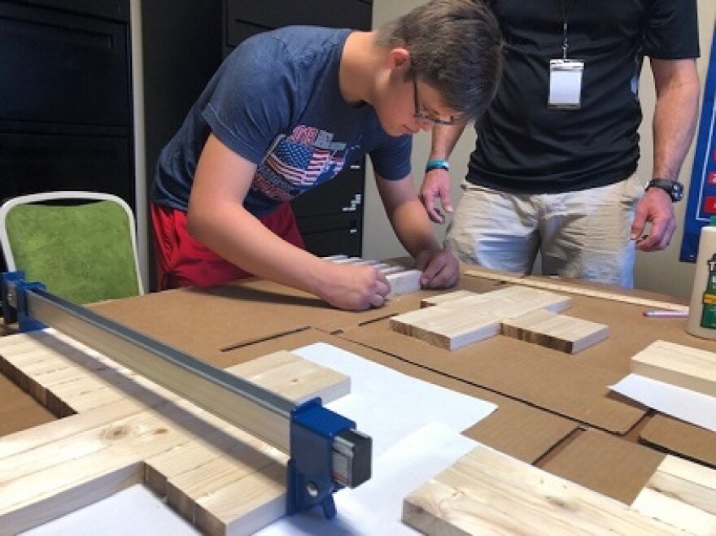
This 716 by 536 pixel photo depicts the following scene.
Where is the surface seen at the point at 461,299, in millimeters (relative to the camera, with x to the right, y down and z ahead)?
(183, 56, 1069)

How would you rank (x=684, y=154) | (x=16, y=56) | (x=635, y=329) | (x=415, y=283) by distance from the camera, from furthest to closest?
(x=16, y=56) → (x=684, y=154) → (x=415, y=283) → (x=635, y=329)

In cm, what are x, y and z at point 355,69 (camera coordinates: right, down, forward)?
(0, -36, 109)

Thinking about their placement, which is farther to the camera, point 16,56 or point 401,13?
point 401,13

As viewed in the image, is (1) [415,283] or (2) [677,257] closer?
(1) [415,283]

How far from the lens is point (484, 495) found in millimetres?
477

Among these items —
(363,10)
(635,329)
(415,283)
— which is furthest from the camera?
(363,10)

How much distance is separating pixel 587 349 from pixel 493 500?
48cm

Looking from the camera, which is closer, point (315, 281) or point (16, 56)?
point (315, 281)

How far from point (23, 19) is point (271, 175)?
151 cm

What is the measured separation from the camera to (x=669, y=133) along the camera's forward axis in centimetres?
149

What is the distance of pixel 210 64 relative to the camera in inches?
95.5

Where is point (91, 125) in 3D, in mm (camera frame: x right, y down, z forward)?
(-1044, -558, 2373)

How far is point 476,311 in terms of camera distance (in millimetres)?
990

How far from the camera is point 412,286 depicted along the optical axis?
3.94ft

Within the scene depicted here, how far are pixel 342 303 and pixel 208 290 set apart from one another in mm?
258

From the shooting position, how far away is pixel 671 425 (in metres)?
0.65

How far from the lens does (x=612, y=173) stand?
1507 mm

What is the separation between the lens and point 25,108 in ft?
7.20

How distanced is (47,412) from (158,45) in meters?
2.22

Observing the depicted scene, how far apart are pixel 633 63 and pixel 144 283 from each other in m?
2.10

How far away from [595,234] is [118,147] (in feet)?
6.19

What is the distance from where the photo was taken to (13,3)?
206 centimetres
